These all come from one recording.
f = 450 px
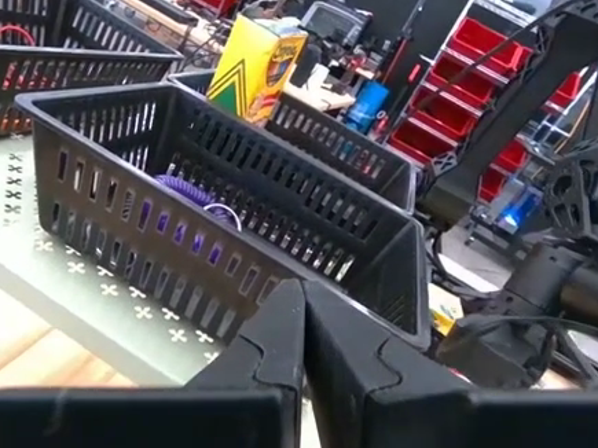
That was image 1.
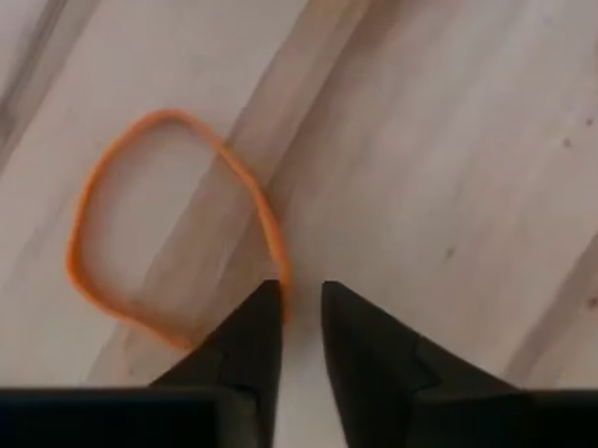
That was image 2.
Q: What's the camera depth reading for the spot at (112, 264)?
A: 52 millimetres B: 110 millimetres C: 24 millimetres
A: B
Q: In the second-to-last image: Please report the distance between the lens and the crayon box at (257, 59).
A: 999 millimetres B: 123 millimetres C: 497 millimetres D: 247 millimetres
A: D
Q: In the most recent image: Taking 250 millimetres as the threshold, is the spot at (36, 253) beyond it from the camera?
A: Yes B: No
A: B
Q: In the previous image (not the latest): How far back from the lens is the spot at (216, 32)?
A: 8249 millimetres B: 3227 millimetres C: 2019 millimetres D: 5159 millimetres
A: C
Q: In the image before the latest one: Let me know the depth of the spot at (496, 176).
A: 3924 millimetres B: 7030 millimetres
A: A
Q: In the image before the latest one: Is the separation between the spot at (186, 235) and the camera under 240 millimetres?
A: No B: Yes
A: B
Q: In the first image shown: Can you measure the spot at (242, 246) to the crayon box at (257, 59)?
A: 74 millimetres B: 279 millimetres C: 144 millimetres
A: C
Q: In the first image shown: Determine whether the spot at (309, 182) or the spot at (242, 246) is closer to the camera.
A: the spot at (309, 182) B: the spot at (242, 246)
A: B
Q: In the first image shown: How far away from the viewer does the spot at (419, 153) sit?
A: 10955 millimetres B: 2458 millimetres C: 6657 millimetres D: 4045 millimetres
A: D
